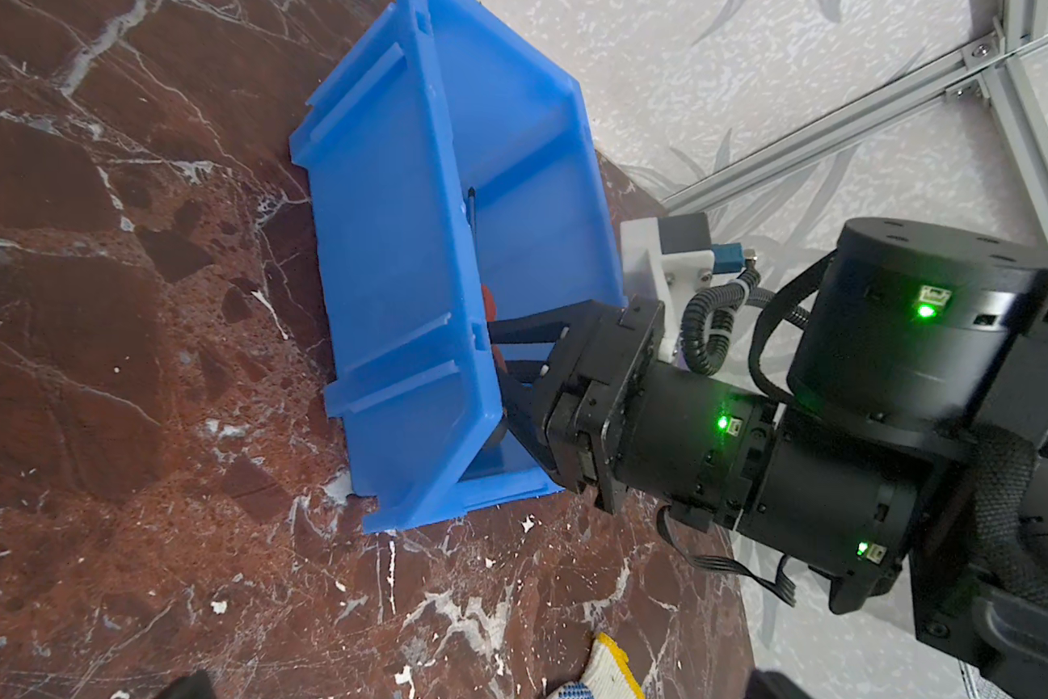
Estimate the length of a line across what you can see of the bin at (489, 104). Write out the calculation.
True size ~ 17.8 cm
Edges: (318, 248), (607, 209)
Apparent size = sqrt((607 - 318)**2 + (248 - 209)**2) = 292 px
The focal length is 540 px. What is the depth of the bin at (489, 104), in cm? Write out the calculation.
Distance = focal length * true size / apparent size = 540 * 17.8 / 292 = 32.9 cm
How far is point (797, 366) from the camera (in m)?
0.206
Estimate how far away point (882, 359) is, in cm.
17.6
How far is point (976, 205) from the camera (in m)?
0.605
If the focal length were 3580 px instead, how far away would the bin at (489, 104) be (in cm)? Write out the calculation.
Distance = focal length * true size / apparent size = 3580 * 17.8 / 292 = 218.2 cm
